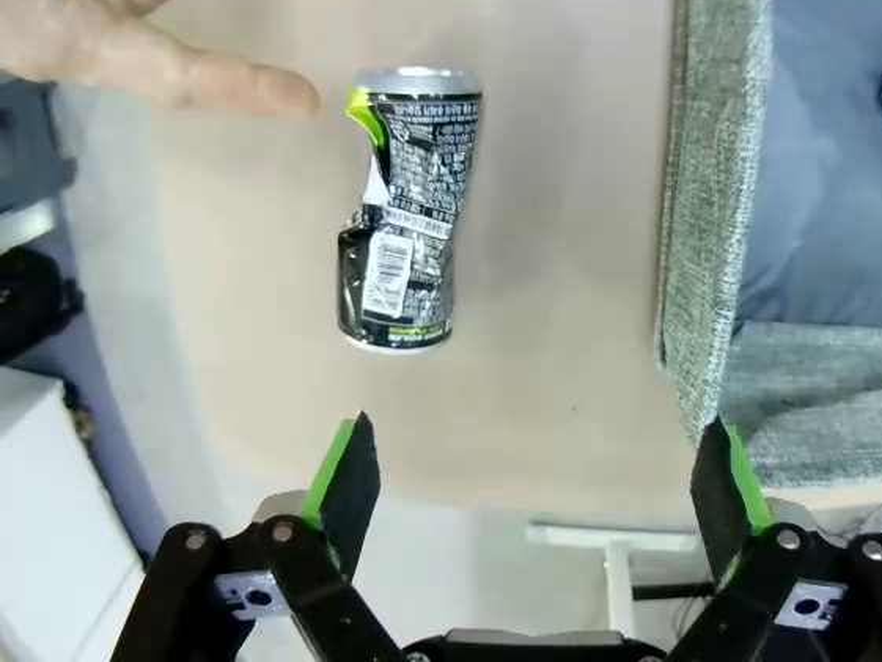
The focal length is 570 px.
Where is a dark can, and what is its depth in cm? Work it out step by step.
Location: (404, 205)
Endpoints: (392, 351), (418, 66)
Span in the image = sqrt((418 - 392)^2 + (351 - 66)^2) = 286 px
Real span ≈ 11.2 cm
Distance from the camera = focal length * real span / span in the image = 570 * 11.2 / 286 = 22.3 cm
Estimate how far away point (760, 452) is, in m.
0.204
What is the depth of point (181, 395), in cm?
143.4
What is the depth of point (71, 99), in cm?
110.9
